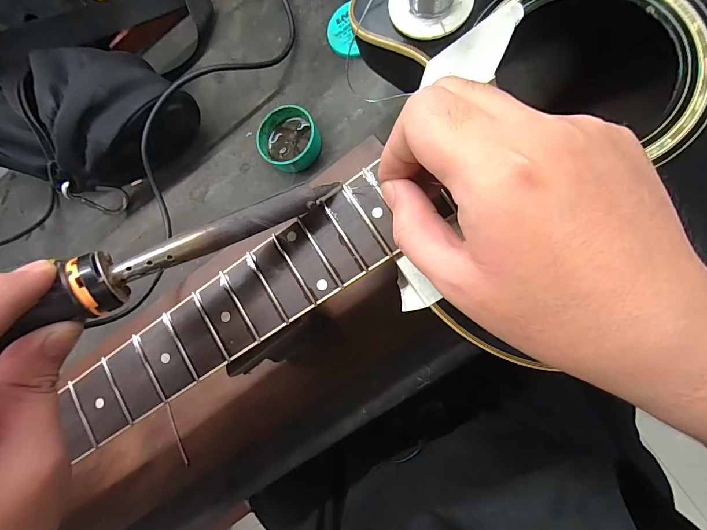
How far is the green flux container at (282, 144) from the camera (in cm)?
36.6
